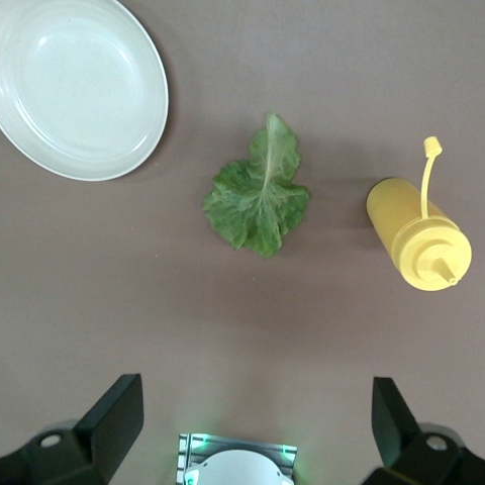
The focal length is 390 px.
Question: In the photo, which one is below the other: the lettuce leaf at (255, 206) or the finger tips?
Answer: The finger tips

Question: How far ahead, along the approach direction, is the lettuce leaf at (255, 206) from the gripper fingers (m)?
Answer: Approx. 0.315 metres

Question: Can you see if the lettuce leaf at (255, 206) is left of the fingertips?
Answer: Yes

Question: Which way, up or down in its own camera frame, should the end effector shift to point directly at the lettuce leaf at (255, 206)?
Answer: Up

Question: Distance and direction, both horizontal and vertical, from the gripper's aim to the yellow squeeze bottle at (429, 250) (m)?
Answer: Right 0.130 metres, up 0.036 metres

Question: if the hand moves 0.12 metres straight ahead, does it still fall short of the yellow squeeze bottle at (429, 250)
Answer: Yes

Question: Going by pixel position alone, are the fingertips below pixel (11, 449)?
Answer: No

